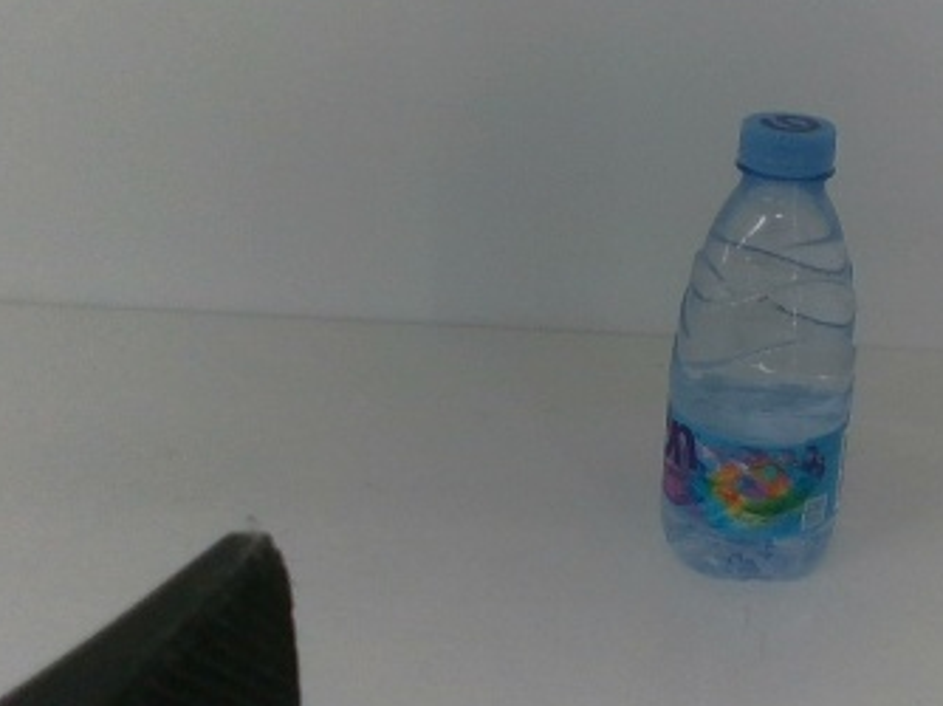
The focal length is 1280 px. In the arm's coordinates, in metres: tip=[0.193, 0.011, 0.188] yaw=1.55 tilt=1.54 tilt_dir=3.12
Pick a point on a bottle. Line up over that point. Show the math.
Bottle: at (766, 351)
Where the gripper would land: below the picture
Error right in the picture ≈ 0.053 m
Error up in the picture ≈ 0.297 m
Picture right, in the arm's axes = (cos(yaw), sin(yaw)) = (cos(1.55), sin(1.55)) = (0.021, 1.000)
Picture up, in the arm's axes = (-sin(yaw), cos(yaw)) = (-1.000, 0.021)
Move = error right * picture right + error up * picture up = 0.053 * (0.021, 1.000) + 0.297 * (-1.000, 0.021) = (-0.296, 0.059) m
Target = tip + move = (0.193, 0.011) + (-0.296, 0.059) = (-0.103, 0.070) m
Length of the move = sqrt((-0.296)^2 + 0.059^2) = 0.302 m
Lined up already (within 0.02 m)? 0.302 >= 0.02, so no
